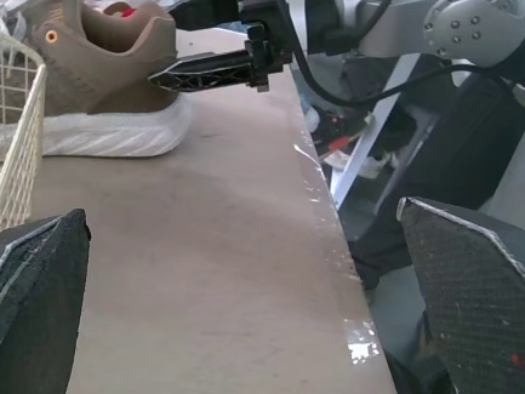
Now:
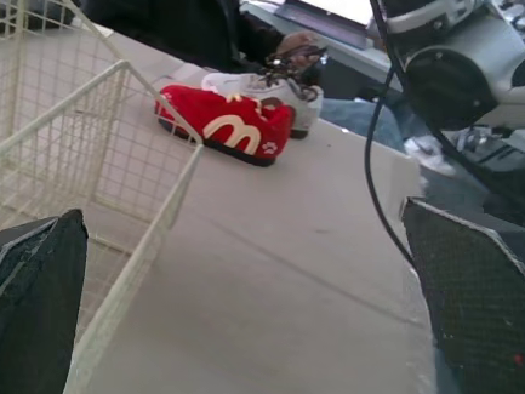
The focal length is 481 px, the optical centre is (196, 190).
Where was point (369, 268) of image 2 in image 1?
[264, 162]
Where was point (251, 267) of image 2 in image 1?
[142, 195]
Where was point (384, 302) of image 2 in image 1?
[288, 193]
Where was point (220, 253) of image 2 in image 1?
[103, 190]
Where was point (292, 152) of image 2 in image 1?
hidden
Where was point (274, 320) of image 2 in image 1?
[183, 246]
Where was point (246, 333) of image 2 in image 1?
[157, 271]
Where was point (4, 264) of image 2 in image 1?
on the gripper
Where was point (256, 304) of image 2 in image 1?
[159, 235]
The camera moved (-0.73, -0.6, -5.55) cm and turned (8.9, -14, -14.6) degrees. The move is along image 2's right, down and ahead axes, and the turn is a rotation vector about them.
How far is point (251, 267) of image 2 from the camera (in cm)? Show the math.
Match in image 1: (142, 195)
Lens distortion: small
With the camera's turn undone = (142, 195) rotated by (-8.9, 14, 14.6) degrees = (250, 271)
Parallax in y = 271 - 267 = 4 px, too small to triangulate
Depth by eye ≈ 40.2 cm
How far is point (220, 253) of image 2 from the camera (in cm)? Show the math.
Match in image 1: (103, 190)
Lens distortion: small
With the camera's turn undone = (103, 190) rotated by (-8.9, 14, 14.6) degrees = (214, 256)
Parallax in x = 214 - 220 = -6 px, too small to triangulate
Depth by eye ≈ 40.4 cm
